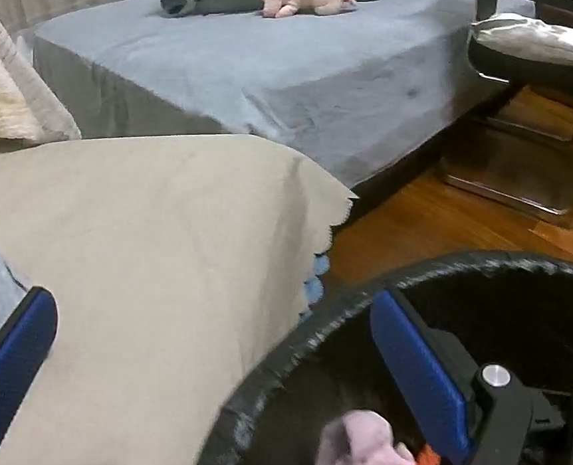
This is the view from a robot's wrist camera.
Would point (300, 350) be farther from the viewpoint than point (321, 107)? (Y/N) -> N.
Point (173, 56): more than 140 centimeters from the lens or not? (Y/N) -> N.
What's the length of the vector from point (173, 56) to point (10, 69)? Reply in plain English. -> The estimated distance from point (10, 69) to point (173, 56) is 44.5 centimeters.
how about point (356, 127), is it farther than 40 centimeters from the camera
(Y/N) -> Y.
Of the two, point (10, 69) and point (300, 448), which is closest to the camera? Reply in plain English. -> Out of point (10, 69) and point (300, 448), closest to the camera is point (300, 448).
